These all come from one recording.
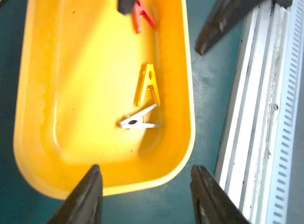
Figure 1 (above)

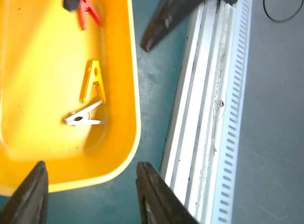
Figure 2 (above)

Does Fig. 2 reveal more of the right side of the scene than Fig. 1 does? yes
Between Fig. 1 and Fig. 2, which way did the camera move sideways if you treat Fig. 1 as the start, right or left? right
